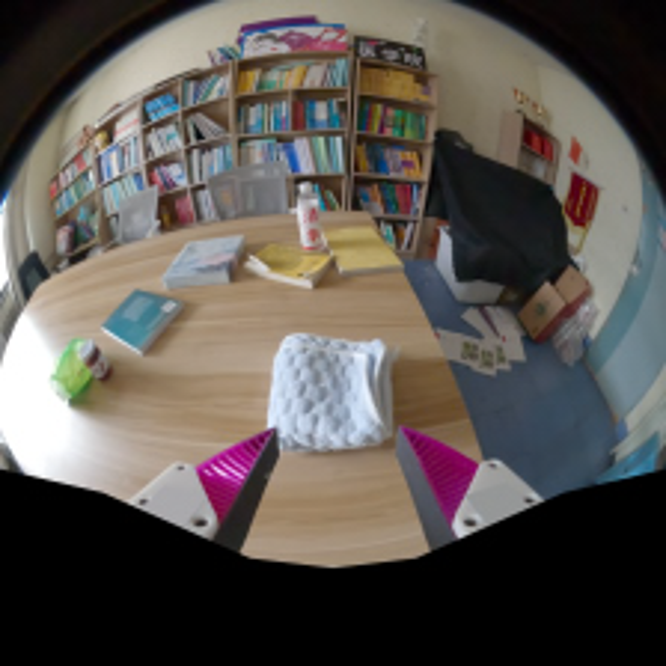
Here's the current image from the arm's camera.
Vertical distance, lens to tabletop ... 15 inches.
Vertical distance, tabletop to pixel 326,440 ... 2 inches.
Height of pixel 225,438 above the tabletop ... 0 inches.
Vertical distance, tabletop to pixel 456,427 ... 0 inches.
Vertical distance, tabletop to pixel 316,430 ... 2 inches.
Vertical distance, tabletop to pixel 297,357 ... 3 inches.
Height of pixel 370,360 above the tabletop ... 3 inches.
